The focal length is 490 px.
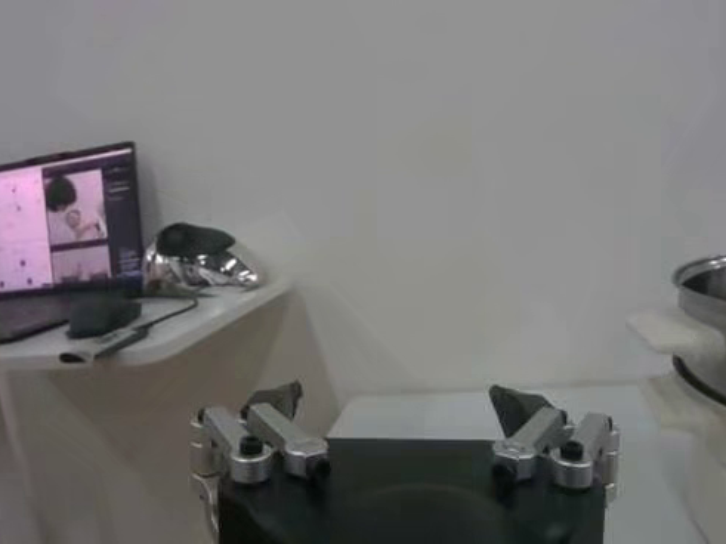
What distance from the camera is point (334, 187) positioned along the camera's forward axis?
0.77m

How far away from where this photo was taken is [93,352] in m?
0.45

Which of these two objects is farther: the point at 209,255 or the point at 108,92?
the point at 108,92

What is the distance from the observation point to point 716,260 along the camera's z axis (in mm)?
448

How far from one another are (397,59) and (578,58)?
10.05 inches

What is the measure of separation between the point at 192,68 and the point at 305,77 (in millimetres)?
195

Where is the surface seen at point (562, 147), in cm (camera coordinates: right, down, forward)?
(28.4, -17.8, 68.2)

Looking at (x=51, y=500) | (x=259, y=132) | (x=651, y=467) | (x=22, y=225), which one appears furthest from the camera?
(x=51, y=500)

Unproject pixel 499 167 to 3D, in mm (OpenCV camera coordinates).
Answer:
(200, -153, 707)

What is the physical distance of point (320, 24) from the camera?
0.74 m

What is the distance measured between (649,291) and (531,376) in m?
0.21

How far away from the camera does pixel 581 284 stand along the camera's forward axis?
0.70 m

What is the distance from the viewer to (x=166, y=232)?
0.77 metres

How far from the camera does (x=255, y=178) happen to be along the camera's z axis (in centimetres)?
80.2

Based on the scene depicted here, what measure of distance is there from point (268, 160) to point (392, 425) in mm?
454

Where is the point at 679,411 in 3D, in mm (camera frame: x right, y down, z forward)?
(238, 105, 355)

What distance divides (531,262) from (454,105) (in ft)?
0.84

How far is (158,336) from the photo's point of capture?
0.52 metres

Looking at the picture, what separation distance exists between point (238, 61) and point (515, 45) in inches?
16.70

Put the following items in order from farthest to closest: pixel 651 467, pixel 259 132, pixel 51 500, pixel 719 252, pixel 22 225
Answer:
pixel 51 500 > pixel 22 225 > pixel 259 132 > pixel 719 252 > pixel 651 467

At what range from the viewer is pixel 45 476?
3.283 ft

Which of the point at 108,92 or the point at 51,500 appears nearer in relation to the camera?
the point at 108,92
